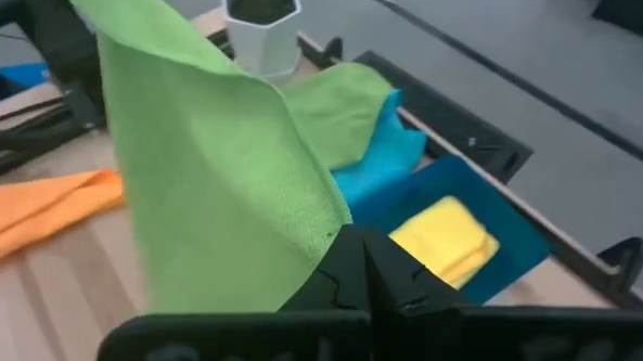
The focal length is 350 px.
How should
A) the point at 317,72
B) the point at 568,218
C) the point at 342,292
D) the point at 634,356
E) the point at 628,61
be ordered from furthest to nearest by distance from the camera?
the point at 628,61 > the point at 568,218 > the point at 317,72 > the point at 342,292 > the point at 634,356

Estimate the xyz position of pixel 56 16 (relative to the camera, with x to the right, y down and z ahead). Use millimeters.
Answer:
(-385, -238, 508)

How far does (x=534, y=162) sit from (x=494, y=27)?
1.031 metres

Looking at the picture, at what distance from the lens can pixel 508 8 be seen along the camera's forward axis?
7.513 feet

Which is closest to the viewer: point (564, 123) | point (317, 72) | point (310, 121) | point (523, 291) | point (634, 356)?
point (634, 356)

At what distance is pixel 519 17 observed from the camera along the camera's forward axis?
2.231 metres

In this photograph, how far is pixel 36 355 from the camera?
435 mm

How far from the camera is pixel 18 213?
516mm

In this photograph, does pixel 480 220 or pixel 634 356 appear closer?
pixel 634 356

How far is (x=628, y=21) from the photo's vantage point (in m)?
2.120

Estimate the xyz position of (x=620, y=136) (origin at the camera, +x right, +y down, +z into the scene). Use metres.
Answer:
(1.463, -0.217, 1.707)

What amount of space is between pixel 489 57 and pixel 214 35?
1.795 metres

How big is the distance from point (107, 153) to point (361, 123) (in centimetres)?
43.6

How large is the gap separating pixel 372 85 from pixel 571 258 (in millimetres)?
406

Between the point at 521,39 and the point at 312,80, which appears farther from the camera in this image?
the point at 521,39

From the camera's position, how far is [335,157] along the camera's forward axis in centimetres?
56.9

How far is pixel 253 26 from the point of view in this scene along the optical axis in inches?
22.68

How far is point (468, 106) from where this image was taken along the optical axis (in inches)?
71.71

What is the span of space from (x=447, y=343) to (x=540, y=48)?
2528mm

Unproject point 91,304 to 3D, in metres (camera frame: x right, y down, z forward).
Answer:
(-0.306, 0.164, 0.468)

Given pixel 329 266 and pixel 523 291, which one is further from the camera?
pixel 523 291

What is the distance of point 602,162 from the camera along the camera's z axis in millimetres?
1625
